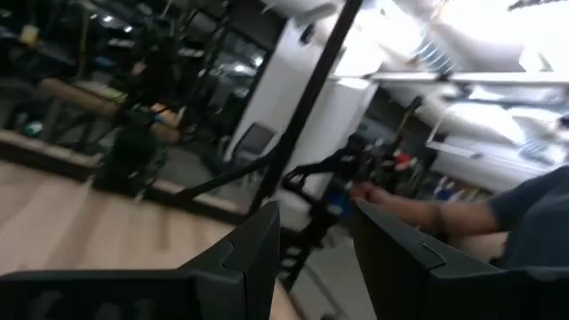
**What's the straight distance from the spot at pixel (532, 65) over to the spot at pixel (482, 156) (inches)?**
It comes to 69.3 inches.

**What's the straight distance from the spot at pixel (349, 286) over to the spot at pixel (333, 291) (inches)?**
It comes to 14.3 inches.

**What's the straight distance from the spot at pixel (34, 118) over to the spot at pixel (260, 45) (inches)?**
It comes to 111.6 inches.

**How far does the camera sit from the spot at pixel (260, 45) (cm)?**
407.4 centimeters.

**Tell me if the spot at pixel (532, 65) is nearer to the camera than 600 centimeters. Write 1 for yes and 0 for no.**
1

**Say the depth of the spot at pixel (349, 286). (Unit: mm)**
Its depth is about 3058 millimeters.

